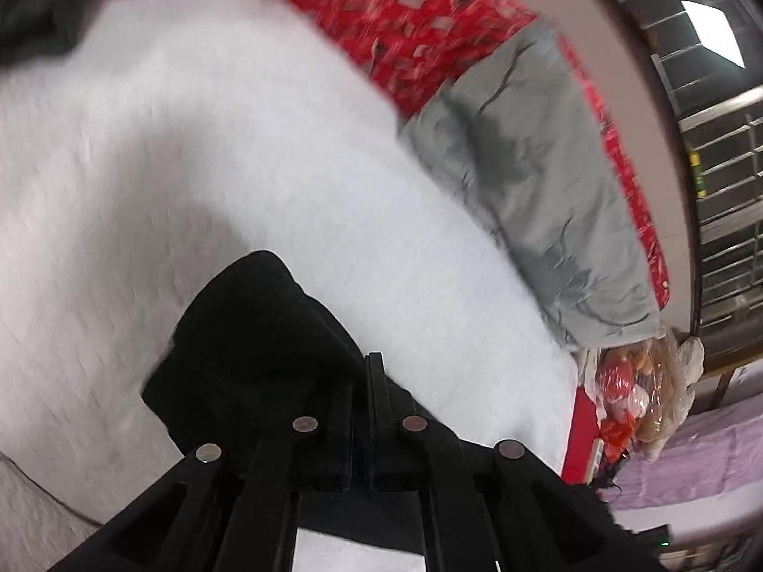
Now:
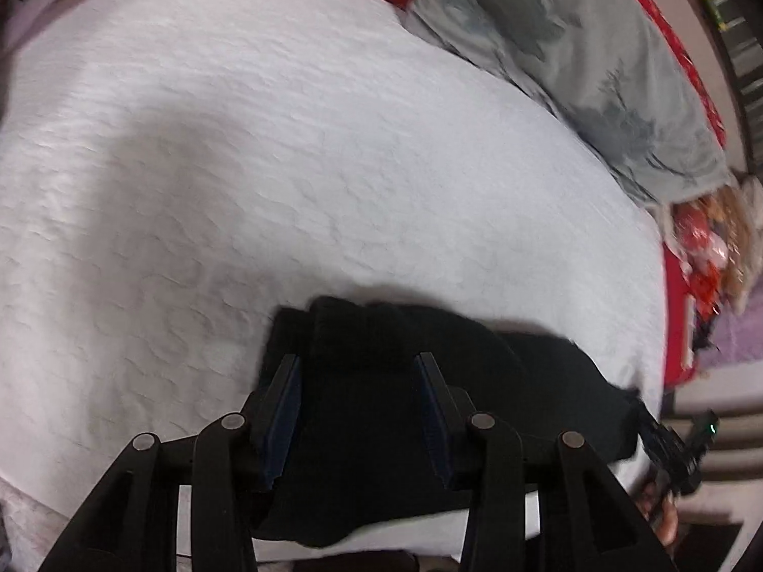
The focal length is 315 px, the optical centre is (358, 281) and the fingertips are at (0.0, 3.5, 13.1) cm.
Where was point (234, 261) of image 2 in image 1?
[193, 258]
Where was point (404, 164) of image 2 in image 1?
[344, 245]
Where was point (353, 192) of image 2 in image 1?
[295, 250]
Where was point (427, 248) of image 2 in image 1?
[338, 313]
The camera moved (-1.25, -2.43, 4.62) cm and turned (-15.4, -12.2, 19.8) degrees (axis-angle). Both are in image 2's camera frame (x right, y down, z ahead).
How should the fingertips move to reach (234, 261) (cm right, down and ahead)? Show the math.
Match in image 1: (193, 258)
Lens distortion: too large to triangulate
Depth ≈ 15.6 cm
Right of the camera ≈ -6.5 cm
Down from the camera ≈ -1.0 cm
From the fingertips = (right, down, depth) - fingertips = (-6.5, -1.0, 15.6) - (0.0, 3.5, 13.1) = (-6.5, -4.5, 2.5) cm
Is that point where the fingertips would close? no
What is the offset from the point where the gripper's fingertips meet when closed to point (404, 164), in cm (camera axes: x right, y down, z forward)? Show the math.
Match in image 1: (344, 245)
Lens distortion: too large to triangulate
Depth ≈ 21.1 cm
Right of the camera ≈ 3.3 cm
Down from the camera ≈ -8.3 cm
From the fingertips = (right, down, depth) - fingertips = (3.3, -8.3, 21.1) - (0.0, 3.5, 13.1) = (3.3, -11.8, 8.0) cm
Is that point where the fingertips would close? no
